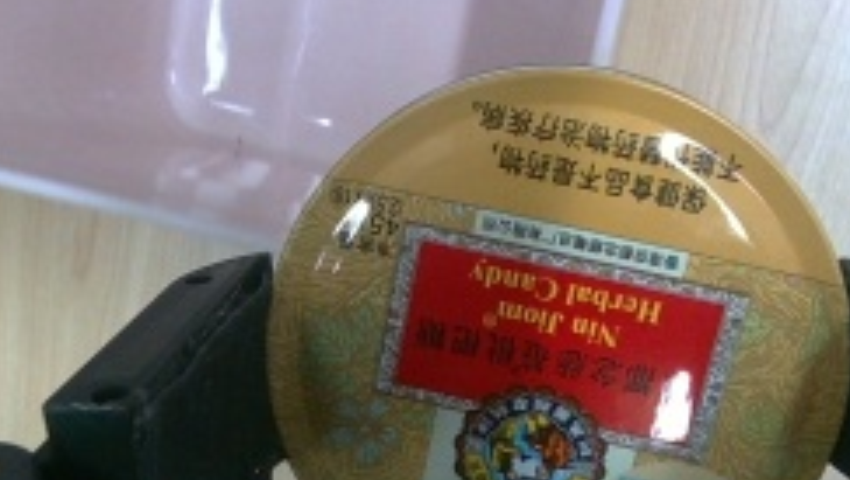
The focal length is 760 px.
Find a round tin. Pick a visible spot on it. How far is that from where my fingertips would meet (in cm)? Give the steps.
Where the fingertips would meet: at (544, 331), depth ≈ 11.4 cm
Round tin: at (557, 324), depth ≈ 8.6 cm
Ahead = object depth - fingertip depth = 8.6 - 11.4 = -2.8 cm
Right of the fingertips ≈ -0.1 cm
Down from the fingertips ≈ -0.3 cm
Distance = √(ahead² + right² + down²) = √((-2.8)² + (-0.1)² + (-0.3)²) = 2.8 cm
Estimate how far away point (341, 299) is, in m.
0.088
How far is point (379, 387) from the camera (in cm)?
8.9
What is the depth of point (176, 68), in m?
0.260
